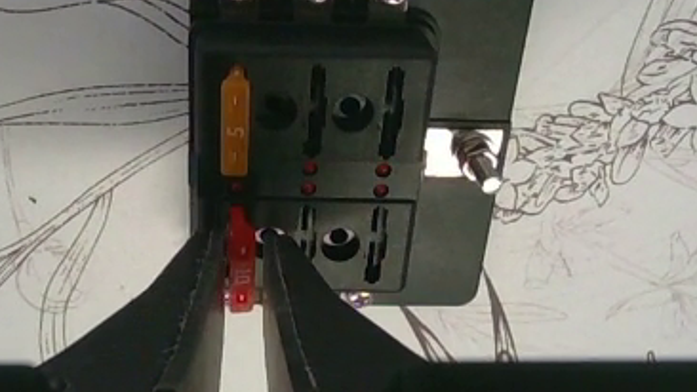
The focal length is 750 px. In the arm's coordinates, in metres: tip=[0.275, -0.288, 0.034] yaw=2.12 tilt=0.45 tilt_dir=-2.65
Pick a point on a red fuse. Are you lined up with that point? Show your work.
Red fuse: pixel (240, 235)
Going straight down, the gripper lands at: (217, 238)
Offset right in the image ≈ 0.004 m
Offset up in the image ≈ 0.000 m
Image right, in the arm's axes = (cos(yaw), sin(yaw)) = (cos(2.12), sin(2.12)) = (-0.522, 0.853)
Image up, in the arm's axes = (-sin(yaw), cos(yaw)) = (-0.853, -0.522)
Move = offset right · image right + offset up · image up = 0.004 · (-0.522, 0.853) + 0.000 · (-0.853, -0.522) = (-0.002, 0.003) m
Target = tip + move = (0.275, -0.288) + (-0.002, 0.003) = (0.273, -0.285) m
Length of the move = √((-0.002)² + 0.003²) = 0.004 m
Lined up (within 0.02 m)? 0.004 < 0.02, so yes
